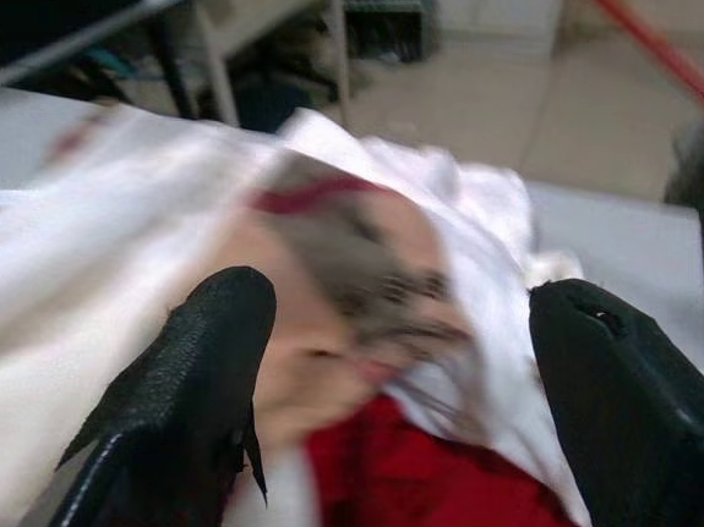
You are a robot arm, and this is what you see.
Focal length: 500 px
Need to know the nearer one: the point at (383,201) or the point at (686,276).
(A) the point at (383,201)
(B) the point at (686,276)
A
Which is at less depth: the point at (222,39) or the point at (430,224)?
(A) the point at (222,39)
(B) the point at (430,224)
B
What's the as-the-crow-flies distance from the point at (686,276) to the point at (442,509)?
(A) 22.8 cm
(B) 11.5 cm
A
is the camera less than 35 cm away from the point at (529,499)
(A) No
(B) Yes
B
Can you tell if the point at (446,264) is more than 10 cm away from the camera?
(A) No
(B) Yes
B
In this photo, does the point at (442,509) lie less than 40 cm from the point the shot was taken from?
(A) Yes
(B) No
A
